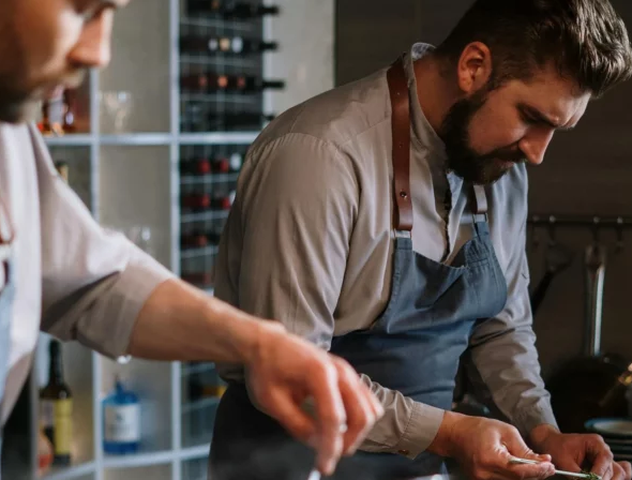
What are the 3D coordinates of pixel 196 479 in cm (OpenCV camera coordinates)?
(-43, 86, 422)

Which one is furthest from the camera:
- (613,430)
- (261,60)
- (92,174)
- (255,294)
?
(261,60)

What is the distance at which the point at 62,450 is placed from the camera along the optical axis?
11.7ft

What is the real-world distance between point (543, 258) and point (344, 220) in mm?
2098

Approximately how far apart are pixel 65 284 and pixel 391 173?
0.86 meters

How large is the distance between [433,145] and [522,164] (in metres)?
0.36

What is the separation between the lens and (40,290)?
1349 mm

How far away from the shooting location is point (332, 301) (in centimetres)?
197

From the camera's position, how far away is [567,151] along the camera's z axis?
392 centimetres

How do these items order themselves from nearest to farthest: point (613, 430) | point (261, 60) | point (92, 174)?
point (613, 430) < point (92, 174) < point (261, 60)

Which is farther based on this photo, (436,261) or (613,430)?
(613,430)

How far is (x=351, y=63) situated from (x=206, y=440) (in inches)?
57.9

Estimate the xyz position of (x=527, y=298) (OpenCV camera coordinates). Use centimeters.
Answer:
(46, 13, 253)

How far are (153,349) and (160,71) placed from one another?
2513 mm

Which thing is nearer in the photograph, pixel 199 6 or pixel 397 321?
pixel 397 321

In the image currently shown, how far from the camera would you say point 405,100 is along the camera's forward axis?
7.03 ft

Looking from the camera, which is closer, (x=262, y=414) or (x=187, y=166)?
(x=262, y=414)

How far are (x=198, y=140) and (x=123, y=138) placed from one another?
319 millimetres

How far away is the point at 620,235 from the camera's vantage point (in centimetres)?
385

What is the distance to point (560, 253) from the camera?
391cm

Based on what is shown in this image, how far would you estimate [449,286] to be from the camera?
87.1 inches

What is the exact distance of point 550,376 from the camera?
375cm

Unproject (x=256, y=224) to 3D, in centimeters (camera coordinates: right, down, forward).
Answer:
(-10, -3, 197)
